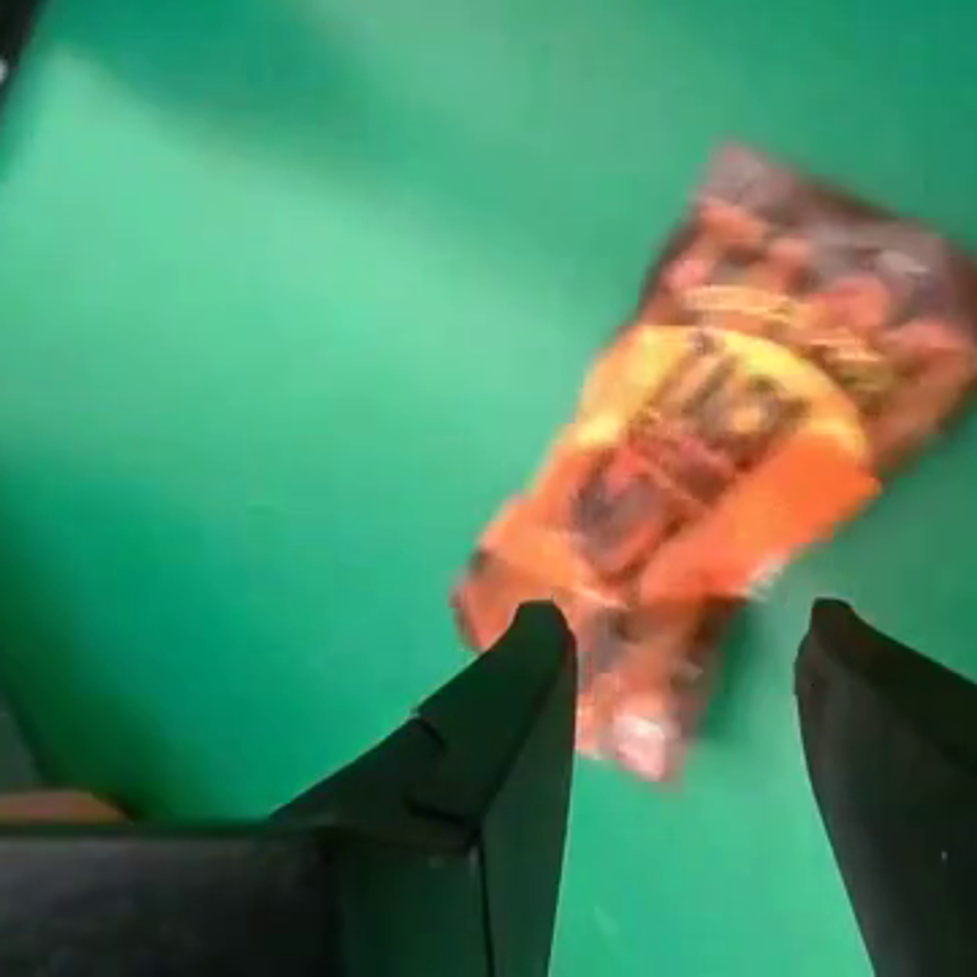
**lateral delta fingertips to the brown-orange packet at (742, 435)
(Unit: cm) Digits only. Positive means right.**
1.4

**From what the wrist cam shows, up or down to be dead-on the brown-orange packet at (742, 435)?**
up

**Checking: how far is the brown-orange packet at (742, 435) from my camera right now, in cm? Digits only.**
15.5

